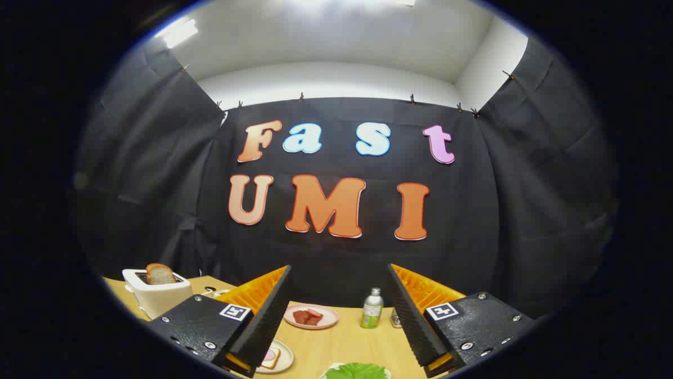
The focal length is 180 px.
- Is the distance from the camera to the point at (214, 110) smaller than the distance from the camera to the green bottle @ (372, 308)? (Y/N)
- N
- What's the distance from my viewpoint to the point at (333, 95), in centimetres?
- The camera is 158.2 cm from the point at (333, 95).
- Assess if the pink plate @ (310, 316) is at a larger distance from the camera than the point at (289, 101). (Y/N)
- N
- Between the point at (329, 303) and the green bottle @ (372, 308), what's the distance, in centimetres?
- My estimate is 36.0 cm.
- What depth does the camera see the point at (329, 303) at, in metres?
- 0.709 m from the camera.
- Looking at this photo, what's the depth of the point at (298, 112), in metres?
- It's 1.198 m away.
